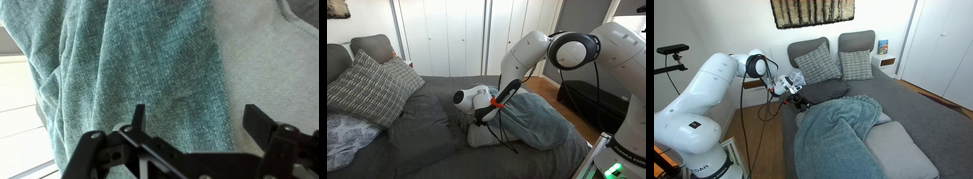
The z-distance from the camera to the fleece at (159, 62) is 0.17 meters.
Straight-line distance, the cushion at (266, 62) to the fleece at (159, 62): 0.10 meters.
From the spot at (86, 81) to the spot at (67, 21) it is 0.10 meters.
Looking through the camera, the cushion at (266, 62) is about 0.18 meters away.
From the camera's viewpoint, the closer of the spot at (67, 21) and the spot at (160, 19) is the spot at (160, 19).
